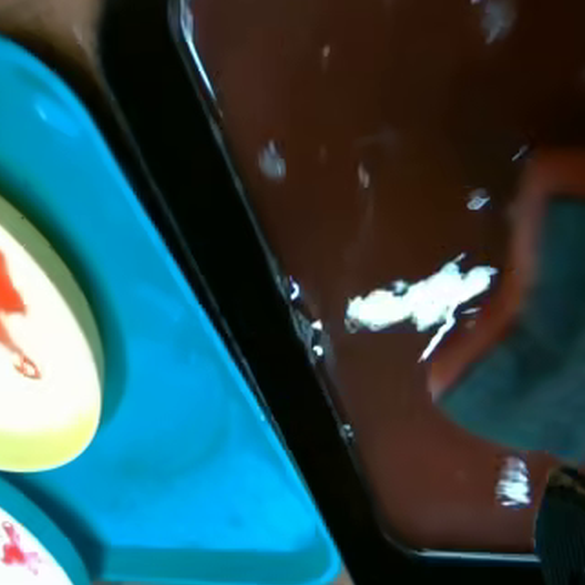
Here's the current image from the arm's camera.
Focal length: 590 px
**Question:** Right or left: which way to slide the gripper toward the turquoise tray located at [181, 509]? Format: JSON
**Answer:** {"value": "left"}

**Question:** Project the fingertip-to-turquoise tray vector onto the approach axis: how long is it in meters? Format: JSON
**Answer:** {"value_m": 0.165}

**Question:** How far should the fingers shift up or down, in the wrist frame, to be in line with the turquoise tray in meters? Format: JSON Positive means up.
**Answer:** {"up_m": -0.173}

